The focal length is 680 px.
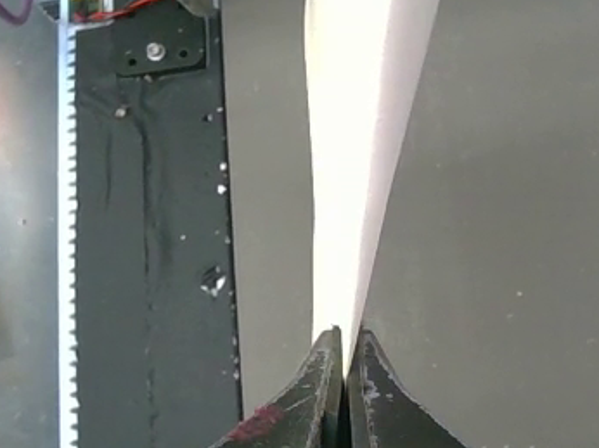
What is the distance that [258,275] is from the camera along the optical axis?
0.476 meters

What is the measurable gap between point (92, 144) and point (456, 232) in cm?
27.5

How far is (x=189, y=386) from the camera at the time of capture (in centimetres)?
46.4

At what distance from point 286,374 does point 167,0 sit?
0.297 m

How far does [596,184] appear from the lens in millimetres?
439

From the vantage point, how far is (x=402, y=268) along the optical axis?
0.455m

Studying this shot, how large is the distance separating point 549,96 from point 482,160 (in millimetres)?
66

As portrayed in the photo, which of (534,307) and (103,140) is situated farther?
(103,140)

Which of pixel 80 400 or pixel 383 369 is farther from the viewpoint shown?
pixel 80 400

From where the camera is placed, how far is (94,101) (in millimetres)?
530

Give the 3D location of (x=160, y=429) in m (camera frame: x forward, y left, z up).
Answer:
(0.461, 0.093, -0.139)

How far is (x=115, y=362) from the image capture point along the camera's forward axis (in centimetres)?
47.9

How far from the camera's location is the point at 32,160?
0.531 metres

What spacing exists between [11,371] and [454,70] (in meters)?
0.380

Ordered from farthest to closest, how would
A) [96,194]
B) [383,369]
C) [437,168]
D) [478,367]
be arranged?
[96,194] → [437,168] → [478,367] → [383,369]

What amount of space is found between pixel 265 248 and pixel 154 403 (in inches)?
5.10

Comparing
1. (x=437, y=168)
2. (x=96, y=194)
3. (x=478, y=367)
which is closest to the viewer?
(x=478, y=367)

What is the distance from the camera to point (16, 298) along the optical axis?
0.507 m

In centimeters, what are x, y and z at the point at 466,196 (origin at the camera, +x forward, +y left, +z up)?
(45.7, -11.5, 1.9)

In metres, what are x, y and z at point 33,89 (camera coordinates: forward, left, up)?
(0.546, 0.203, 0.103)

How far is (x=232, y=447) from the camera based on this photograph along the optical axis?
84 mm

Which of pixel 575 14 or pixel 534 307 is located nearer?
pixel 534 307

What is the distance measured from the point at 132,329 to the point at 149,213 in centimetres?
8.3
